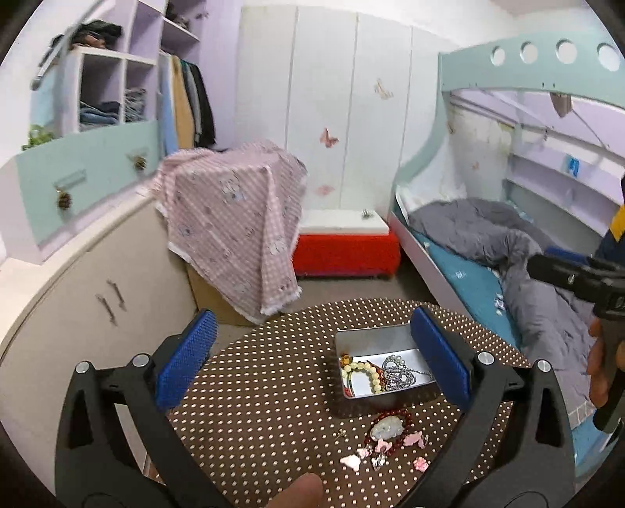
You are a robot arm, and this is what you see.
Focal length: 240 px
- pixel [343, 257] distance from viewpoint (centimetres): 148
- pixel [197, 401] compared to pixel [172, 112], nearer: pixel [197, 401]
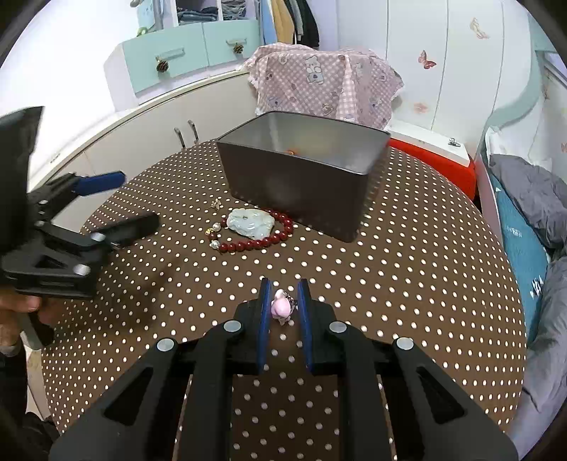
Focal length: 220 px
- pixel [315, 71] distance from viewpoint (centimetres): 73
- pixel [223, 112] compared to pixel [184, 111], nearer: pixel [184, 111]
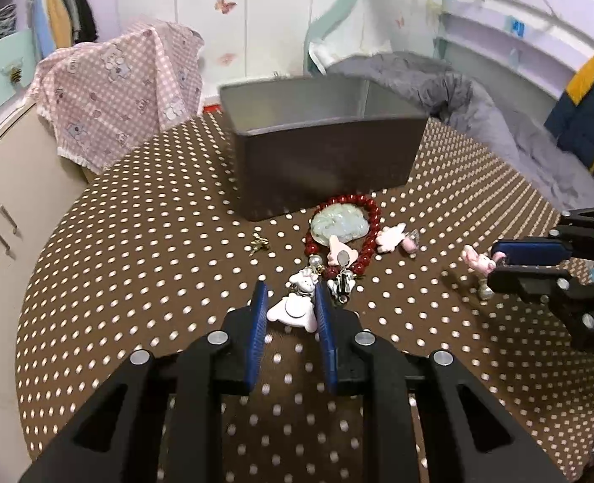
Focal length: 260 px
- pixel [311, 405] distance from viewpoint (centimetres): 11
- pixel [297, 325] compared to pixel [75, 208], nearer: pixel [297, 325]
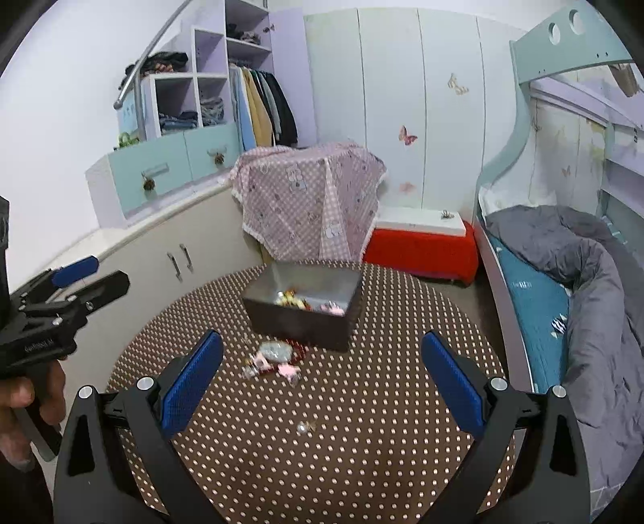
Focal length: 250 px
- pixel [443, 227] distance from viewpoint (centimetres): 131
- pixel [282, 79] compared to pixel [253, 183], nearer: pixel [253, 183]
